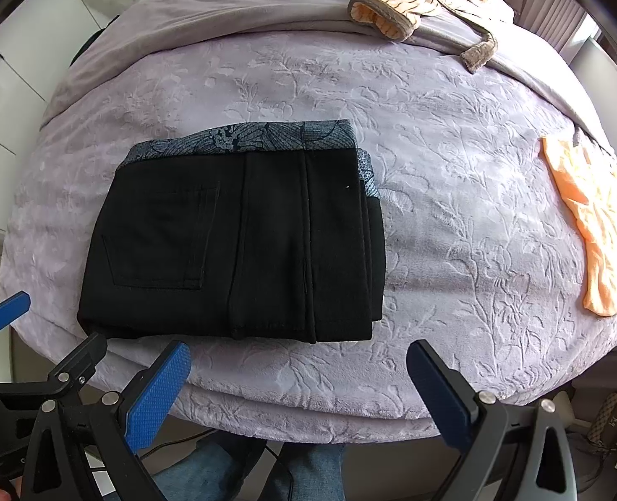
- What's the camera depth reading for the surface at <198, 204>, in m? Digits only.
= 0.215
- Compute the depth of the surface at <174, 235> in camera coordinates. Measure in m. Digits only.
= 0.205
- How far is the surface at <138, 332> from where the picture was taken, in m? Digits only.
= 0.195
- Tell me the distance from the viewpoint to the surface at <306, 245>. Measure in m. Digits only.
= 0.195
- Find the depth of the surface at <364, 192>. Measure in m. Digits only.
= 0.225
